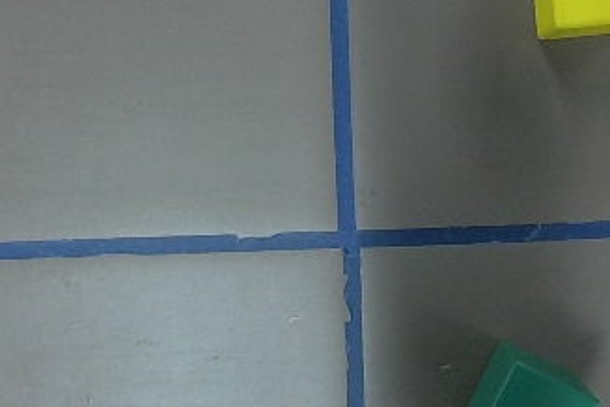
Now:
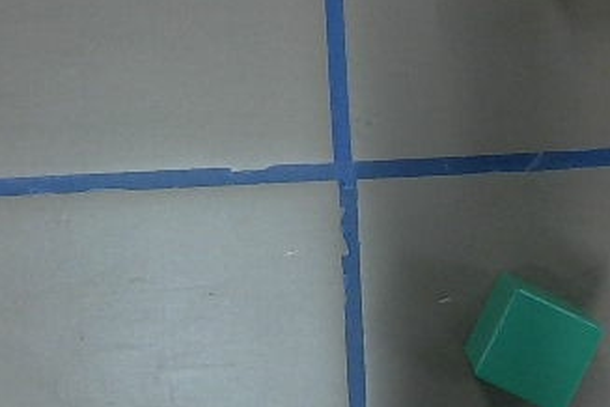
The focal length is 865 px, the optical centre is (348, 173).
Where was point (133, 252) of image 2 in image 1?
[140, 316]
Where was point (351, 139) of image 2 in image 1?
[355, 208]
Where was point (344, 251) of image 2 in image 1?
[346, 317]
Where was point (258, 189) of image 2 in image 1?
[264, 256]
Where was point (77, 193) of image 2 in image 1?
[87, 257]
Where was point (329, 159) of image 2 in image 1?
[333, 228]
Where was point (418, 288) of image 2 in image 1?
[419, 355]
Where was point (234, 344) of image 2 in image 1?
out of view
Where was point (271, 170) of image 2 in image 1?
[277, 238]
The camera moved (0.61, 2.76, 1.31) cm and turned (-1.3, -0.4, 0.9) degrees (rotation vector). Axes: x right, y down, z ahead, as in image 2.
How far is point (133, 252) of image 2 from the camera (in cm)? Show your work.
Same point in image 1: (140, 316)
Lens distortion: small
Without the rotation = (140, 316) rotated by (1.3, 0.4, -0.9) degrees = (149, 299)
Parallax in y = 299 - 252 = 47 px
Pixels from centre = 299 - 173 = 126 px
Depth = (focal length * move down - pixels from centre * move ahead) / parallax = (865 * 2.76 - 126 * 1.31) / 47 = (2387.4 - 165.06) / 47 = 2222.34 / 47 = 47.3 cm
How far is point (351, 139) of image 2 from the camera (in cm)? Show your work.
Same point in image 1: (355, 208)
Lens distortion: small
Without the rotation = (355, 208) rotated by (1.3, 0.4, -0.9) degrees = (361, 188)
Parallax in y = 188 - 139 = 49 px
Pixels from centre = 188 - 173 = 15 px
Depth = (focal length * move down - pixels from centre * move ahead) / parallax = (865 * 2.76 - 15 * 1.31) / 49 = (2387.4 - 19.65) / 49 = 2367.75 / 49 = 48.3 cm
